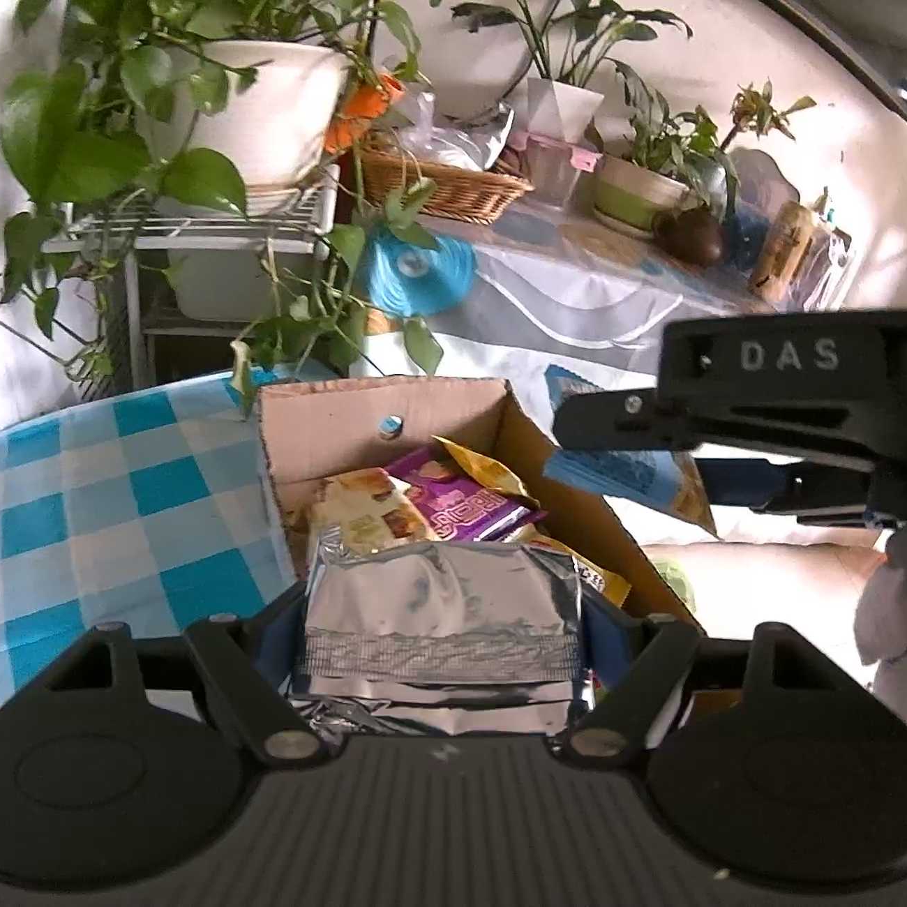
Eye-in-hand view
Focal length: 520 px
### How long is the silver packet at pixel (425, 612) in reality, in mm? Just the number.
66

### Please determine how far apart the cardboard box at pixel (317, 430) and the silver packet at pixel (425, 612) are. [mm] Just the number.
235

